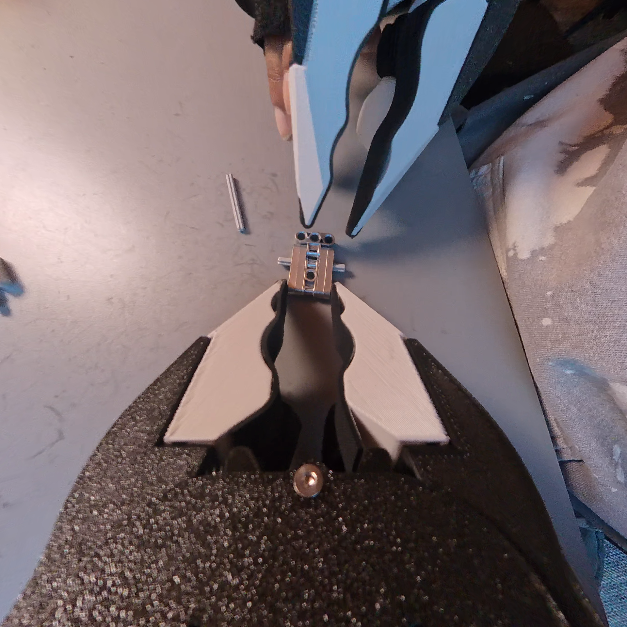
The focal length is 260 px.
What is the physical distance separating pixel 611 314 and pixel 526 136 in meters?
0.129

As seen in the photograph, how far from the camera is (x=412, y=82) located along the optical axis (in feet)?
0.376

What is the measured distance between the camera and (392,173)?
132 millimetres

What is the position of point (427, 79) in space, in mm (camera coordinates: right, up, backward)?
(49, 100, -112)

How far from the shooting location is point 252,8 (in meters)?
0.196

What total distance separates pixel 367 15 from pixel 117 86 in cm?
18.2

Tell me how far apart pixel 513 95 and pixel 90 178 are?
30.5cm

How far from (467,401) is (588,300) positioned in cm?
9.2

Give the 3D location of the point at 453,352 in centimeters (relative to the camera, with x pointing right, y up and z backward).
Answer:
(8.1, -2.3, -15.2)

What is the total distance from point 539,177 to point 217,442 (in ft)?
0.689

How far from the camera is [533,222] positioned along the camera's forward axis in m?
0.142

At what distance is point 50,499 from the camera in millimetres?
123

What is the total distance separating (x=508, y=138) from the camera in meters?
0.184

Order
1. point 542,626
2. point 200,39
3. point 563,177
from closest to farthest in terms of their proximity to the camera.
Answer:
point 542,626, point 563,177, point 200,39

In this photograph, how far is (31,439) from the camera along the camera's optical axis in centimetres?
12.8

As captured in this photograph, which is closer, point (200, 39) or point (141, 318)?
point (141, 318)

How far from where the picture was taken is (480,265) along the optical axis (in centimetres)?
16.6

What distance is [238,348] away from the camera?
0.297ft

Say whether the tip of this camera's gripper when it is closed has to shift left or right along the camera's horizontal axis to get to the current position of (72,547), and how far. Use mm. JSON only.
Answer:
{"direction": "left", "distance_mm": 42}

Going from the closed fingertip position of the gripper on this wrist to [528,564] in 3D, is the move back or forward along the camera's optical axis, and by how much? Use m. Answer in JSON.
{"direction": "back", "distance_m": 0.108}

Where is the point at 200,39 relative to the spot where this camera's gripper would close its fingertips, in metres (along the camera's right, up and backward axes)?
(-0.083, 0.187, -0.041)

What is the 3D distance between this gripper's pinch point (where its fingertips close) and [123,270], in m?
0.109

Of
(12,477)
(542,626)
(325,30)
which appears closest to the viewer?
(542,626)

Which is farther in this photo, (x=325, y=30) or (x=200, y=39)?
(x=200, y=39)

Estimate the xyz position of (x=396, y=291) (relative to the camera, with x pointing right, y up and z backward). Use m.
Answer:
(0.050, 0.013, -0.159)

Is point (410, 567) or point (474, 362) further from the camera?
point (474, 362)

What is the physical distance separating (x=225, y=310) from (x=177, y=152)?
4.40 inches
